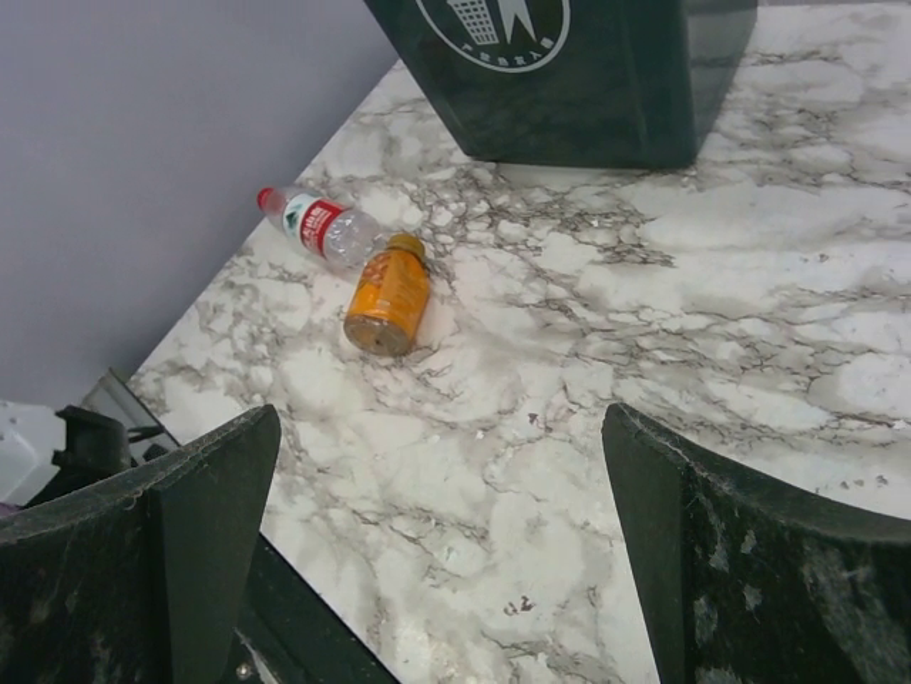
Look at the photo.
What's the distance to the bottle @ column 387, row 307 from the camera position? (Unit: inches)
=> 19.5in
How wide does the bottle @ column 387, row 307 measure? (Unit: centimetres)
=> 6.4cm
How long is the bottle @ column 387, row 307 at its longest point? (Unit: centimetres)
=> 12.2cm
